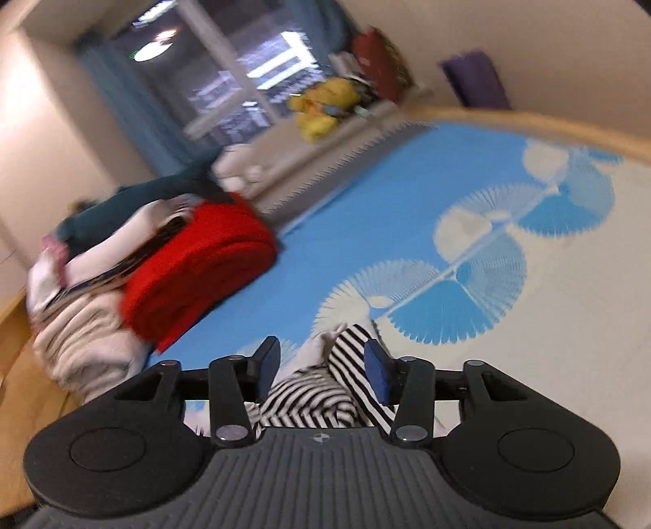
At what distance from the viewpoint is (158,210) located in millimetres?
950

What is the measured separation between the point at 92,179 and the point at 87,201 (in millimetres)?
108

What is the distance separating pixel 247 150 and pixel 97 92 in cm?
130.6

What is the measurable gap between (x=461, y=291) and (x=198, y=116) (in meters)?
2.105

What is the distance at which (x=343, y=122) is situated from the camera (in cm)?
135.3

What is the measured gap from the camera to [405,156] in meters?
1.053

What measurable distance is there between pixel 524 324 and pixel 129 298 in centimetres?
105.4

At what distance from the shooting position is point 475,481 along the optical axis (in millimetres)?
40

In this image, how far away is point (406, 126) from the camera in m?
1.284

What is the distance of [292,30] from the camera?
164.4cm

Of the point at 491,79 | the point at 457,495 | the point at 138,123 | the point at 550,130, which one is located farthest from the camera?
the point at 138,123

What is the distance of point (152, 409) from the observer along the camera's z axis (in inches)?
2.33

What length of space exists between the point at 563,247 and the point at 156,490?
571mm

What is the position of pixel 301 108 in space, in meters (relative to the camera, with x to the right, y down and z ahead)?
(-0.114, -0.833, 1.371)

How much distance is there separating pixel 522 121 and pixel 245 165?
3.870 feet

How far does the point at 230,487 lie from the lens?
4.1 cm

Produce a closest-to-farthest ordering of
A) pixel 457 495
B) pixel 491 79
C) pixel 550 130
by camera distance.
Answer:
1. pixel 457 495
2. pixel 550 130
3. pixel 491 79

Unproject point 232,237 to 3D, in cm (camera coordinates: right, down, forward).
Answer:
(-27.9, -11.1, 90.2)

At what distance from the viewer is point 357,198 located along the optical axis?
99.3 cm

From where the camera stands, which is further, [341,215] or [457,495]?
[341,215]

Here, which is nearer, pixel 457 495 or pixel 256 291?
pixel 457 495

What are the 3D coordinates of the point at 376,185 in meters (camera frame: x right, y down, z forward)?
(0.178, -0.296, 0.986)

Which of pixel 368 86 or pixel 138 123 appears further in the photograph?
pixel 138 123
